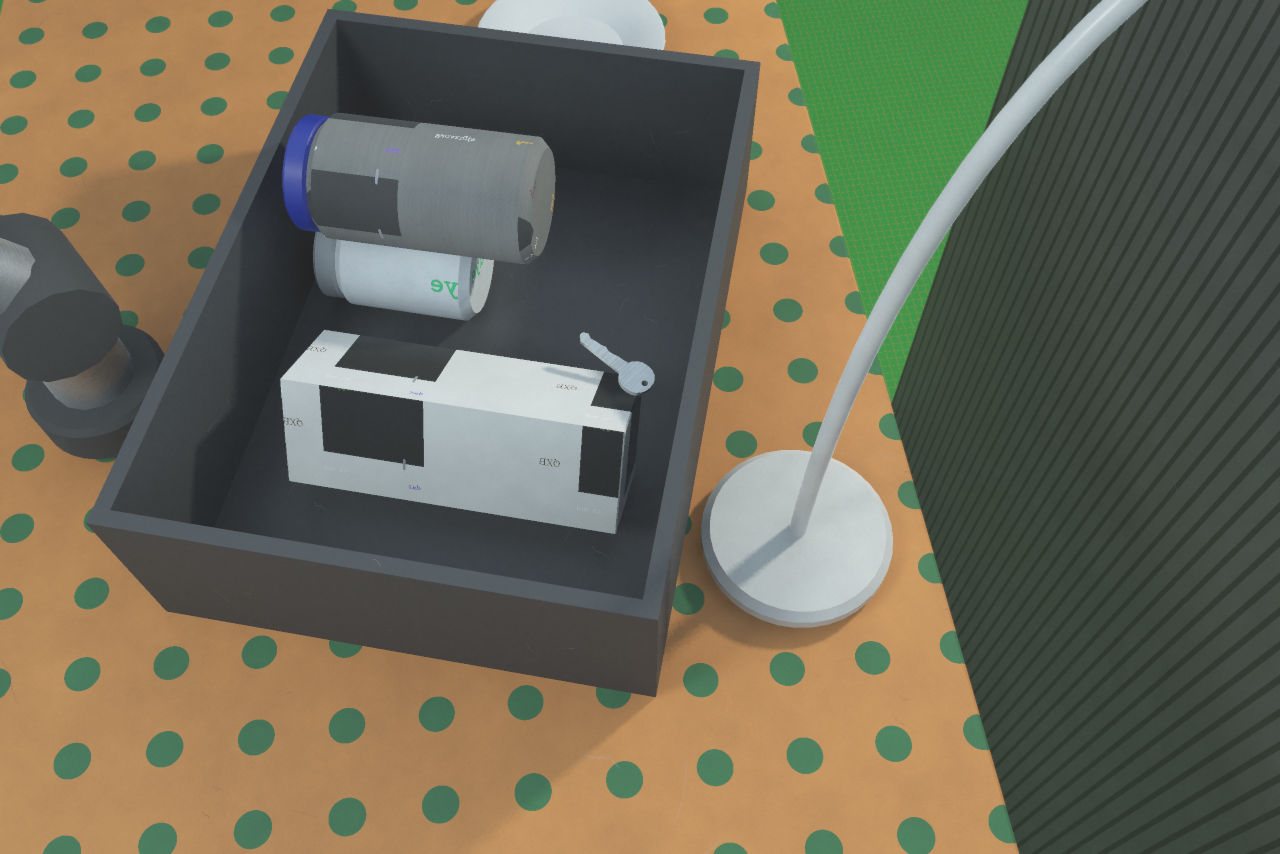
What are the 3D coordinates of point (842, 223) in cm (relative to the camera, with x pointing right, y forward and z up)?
(35.8, 207.9, 36.0)

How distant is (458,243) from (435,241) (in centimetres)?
1.5

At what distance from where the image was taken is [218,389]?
0.712 metres

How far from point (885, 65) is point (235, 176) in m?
1.679

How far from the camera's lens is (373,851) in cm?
63.8

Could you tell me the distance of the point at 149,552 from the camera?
627 millimetres

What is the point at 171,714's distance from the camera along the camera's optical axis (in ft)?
2.222

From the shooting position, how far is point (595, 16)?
3.195 feet

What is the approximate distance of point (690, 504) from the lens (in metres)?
0.746

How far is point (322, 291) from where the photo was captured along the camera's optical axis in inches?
31.25

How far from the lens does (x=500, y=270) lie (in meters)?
0.840

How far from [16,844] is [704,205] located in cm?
59.7

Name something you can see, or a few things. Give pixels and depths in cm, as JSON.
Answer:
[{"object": "box", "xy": [461, 430], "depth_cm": 67.8}]

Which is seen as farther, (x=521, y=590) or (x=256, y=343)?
(x=256, y=343)

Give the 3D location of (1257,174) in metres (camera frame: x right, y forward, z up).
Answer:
(0.449, 0.855, 0.184)

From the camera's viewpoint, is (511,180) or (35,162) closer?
(511,180)

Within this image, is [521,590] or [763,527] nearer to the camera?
[521,590]

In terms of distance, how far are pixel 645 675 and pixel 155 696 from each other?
287mm
